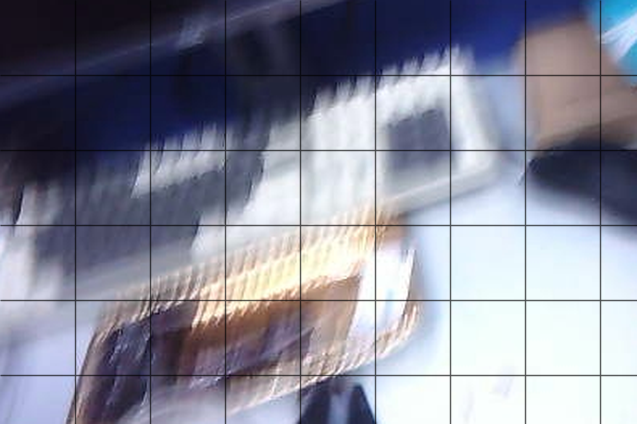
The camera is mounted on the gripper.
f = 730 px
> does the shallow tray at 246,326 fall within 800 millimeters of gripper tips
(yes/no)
Yes
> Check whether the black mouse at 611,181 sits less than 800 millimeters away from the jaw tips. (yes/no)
Yes
